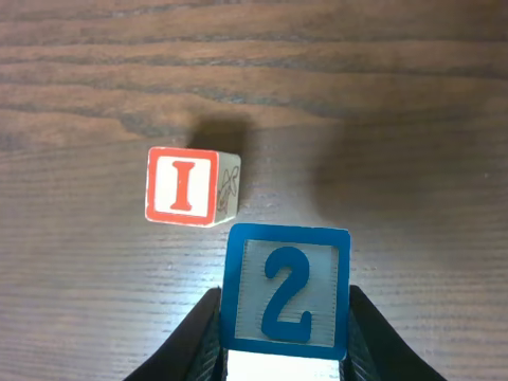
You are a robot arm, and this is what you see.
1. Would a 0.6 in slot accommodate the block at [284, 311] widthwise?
no
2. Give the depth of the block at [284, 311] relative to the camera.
around 0.079 m
